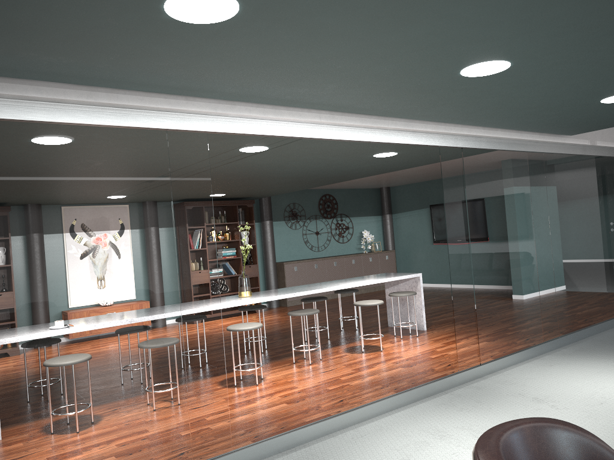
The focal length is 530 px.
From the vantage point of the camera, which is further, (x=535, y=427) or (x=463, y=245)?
(x=463, y=245)

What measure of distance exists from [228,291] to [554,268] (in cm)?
567

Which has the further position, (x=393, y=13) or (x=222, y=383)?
(x=222, y=383)

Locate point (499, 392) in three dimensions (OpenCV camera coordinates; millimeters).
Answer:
(1405, 1190, 3887)

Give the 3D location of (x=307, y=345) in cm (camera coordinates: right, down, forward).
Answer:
(1, 118, 546)

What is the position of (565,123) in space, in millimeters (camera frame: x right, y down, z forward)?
(2180, -904, 4492)

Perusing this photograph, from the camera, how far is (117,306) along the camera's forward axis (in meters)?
2.62

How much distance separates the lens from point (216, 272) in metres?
2.97

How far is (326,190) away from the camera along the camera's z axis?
11.1 metres

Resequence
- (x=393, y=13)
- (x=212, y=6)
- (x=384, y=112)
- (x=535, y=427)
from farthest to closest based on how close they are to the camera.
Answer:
1. (x=384, y=112)
2. (x=393, y=13)
3. (x=212, y=6)
4. (x=535, y=427)

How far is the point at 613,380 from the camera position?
155 inches

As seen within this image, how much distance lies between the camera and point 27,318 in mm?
2377

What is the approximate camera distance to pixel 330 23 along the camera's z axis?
1.98 meters

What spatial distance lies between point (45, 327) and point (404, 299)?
493 cm

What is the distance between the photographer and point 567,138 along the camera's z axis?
525cm

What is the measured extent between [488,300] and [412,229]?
280 inches

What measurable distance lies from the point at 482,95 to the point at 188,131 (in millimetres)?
1802

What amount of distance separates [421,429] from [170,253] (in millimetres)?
1877

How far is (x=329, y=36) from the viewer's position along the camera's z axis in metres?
2.11

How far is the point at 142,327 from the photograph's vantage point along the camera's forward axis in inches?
106

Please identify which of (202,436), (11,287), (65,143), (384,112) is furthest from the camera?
(384,112)

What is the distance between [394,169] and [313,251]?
4161 millimetres

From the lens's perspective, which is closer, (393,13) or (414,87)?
(393,13)
